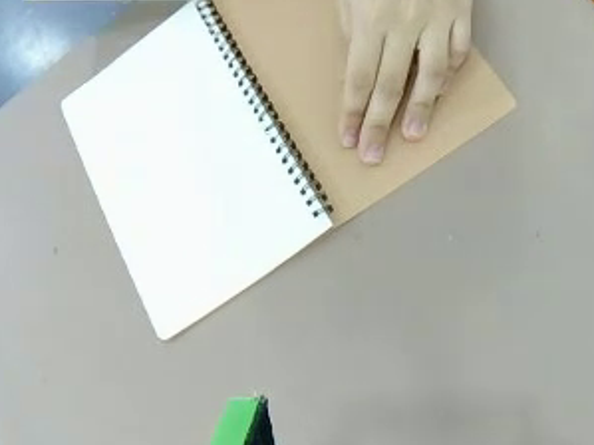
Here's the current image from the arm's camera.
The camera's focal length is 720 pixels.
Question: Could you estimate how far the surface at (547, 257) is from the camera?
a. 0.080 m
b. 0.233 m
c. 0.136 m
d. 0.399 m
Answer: d

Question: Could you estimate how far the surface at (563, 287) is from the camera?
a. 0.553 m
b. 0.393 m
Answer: b

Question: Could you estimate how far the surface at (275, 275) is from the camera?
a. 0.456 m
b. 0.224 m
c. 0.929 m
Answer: a

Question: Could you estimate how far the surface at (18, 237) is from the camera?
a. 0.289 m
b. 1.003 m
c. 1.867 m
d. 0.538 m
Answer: d

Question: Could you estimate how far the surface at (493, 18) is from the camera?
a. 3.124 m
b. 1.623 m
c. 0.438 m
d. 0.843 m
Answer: c

